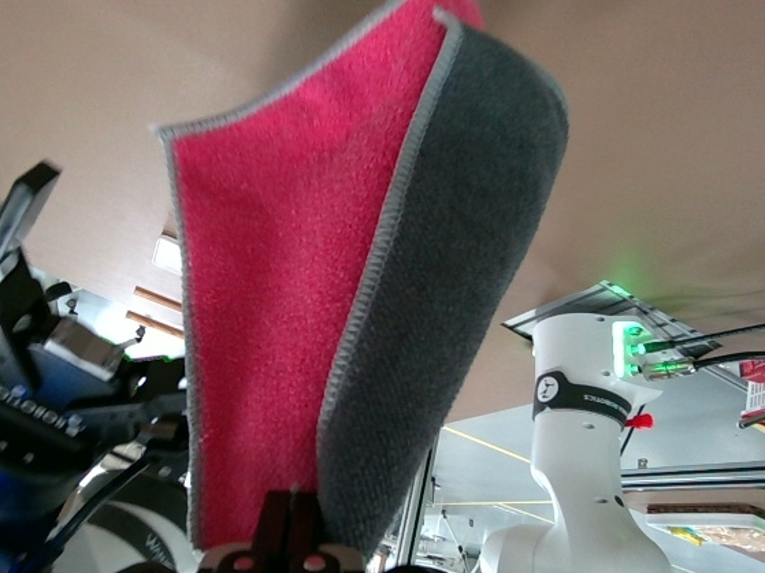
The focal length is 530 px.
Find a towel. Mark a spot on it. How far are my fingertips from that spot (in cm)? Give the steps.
Where the fingertips would meet: at (295, 523), depth: about 16.4 cm
Towel: at (279, 302), depth: about 18.9 cm
Forward = object depth - fingertip depth = 18.9 - 16.4 = 2.5 cm
Right of the fingertips: about -0.7 cm
Down from the fingertips: about -7.0 cm
Total distance = sqrt(forward^2 + right^2 + down^2) = sqrt(2.5^2 + (-0.7)^2 + (-7.0)^2) = 7.5 cm
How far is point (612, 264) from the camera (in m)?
0.639
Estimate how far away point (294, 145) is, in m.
0.202
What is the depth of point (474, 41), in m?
0.175
